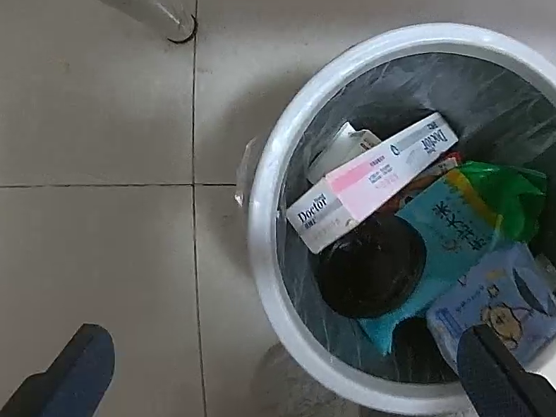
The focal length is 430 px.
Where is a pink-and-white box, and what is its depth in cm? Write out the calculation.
Location: (372, 176)
Edge pixels: (356, 157), (389, 200)
Size in the image = sqrt((389 - 356)**2 + (200 - 157)**2) = 54 px
Physical size ~ 3.6 cm
Distance = focal length * physical size / size in the image = 430 * 3.6 / 54 = 28.7 cm
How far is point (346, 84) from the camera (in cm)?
26.3
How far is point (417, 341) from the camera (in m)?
0.30
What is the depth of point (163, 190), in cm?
52.6
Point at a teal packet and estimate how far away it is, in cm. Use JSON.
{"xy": [456, 226], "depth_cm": 31.8}
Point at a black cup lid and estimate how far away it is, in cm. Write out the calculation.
Location: (372, 268)
Edge pixels: (325, 303), (419, 236)
Size in the image = sqrt((419 - 325)**2 + (303 - 236)**2) = 115 px
Physical size ~ 8.3 cm
Distance = focal length * physical size / size in the image = 430 * 8.3 / 115 = 31.0 cm
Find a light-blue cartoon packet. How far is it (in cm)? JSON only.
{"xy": [499, 310], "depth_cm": 25.8}
